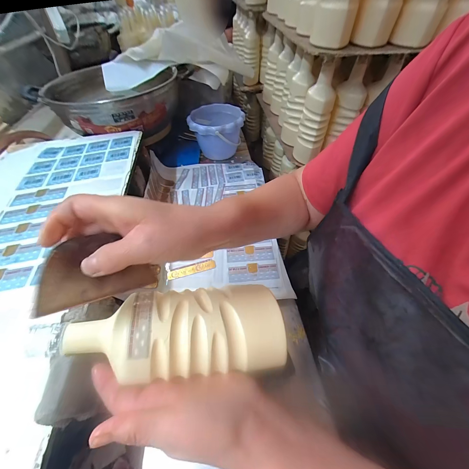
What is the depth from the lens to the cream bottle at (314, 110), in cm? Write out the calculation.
Edge pixels: (331, 57), (302, 164)
Real span parallel to the image plane ~ 29.4 cm
Span in the image = sqrt((331 - 302)**2 + (164 - 57)**2) = 111 px
Focal length ~ 220 px
Depth = focal length * real span / span in the image = 220 * 29.4 / 111 = 58.3 cm
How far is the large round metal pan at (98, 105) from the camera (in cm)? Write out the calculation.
Edge pixels: (38, 98), (178, 100)
Real span parallel to the image plane ~ 38.1 cm
Span in the image = sqrt((178 - 38)**2 + (100 - 98)**2) = 140 px
Depth = focal length * real span / span in the image = 220 * 38.1 / 140 = 59.9 cm
